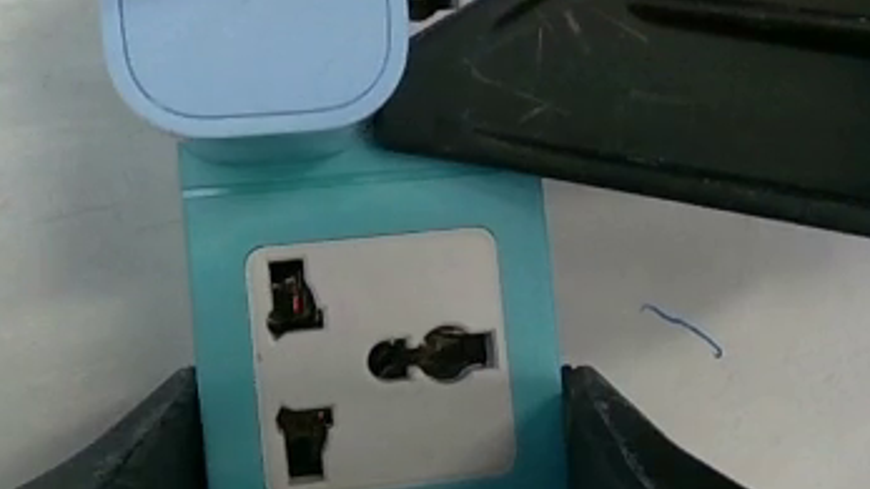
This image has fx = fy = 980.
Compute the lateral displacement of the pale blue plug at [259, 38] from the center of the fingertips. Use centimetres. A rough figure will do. left by 1
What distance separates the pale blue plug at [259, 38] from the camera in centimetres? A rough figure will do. 10
